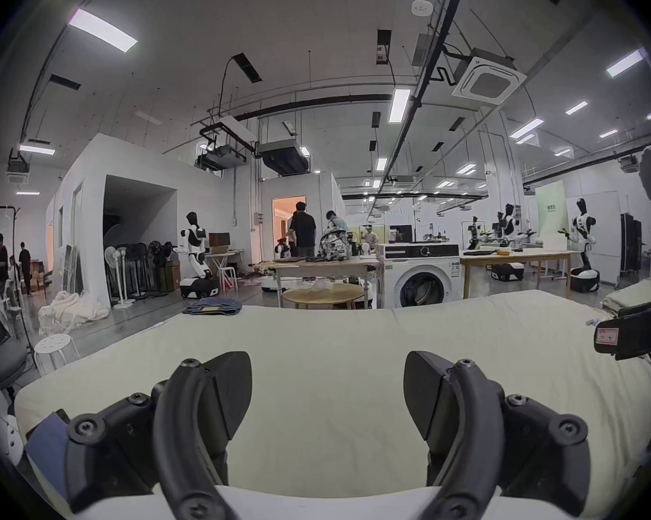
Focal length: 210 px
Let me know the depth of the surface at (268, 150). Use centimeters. 486cm.
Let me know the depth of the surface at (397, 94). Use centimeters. 276cm.
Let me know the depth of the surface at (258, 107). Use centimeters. 472cm.
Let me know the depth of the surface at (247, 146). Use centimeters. 500cm.
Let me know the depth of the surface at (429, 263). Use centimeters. 137cm.
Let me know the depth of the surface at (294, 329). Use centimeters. 75cm.
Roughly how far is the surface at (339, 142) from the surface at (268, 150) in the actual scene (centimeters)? 426cm.
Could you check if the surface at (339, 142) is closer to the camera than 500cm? No.
